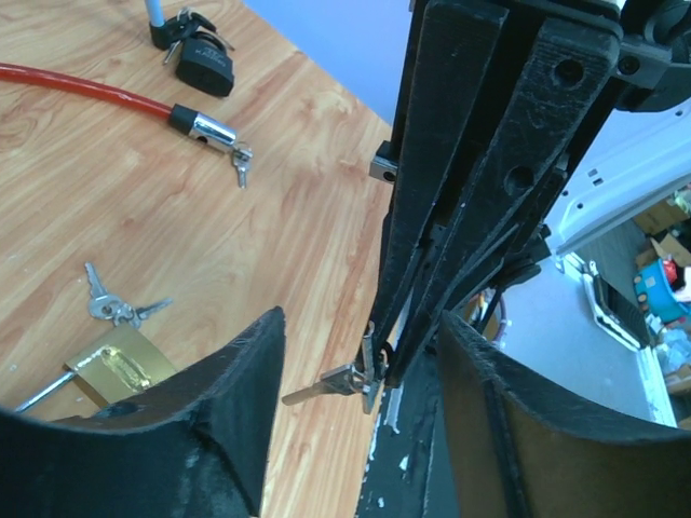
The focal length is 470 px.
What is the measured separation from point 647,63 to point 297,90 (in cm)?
52.5

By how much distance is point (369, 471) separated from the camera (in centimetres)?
37.9

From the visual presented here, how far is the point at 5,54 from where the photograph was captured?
384mm

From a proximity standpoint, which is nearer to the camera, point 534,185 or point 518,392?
point 518,392

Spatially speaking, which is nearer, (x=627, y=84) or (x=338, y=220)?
(x=627, y=84)

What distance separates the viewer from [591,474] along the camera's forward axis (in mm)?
50

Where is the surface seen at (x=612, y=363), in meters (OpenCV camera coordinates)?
(0.425, 0.166, 0.719)

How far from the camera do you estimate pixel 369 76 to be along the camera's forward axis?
71.5cm

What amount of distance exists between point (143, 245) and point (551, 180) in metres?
0.307

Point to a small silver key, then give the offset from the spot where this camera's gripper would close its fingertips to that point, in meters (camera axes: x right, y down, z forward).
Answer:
[330, 379], offset (-0.011, 0.026, 0.025)

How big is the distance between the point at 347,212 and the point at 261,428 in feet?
1.451

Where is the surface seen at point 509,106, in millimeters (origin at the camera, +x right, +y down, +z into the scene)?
(47, -44, 133)

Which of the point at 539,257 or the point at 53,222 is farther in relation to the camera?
the point at 539,257

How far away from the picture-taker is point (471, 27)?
0.127 metres

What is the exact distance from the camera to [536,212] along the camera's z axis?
176mm

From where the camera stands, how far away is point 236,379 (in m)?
0.089

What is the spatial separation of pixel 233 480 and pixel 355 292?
1.299 ft

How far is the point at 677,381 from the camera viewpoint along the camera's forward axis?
2798 millimetres
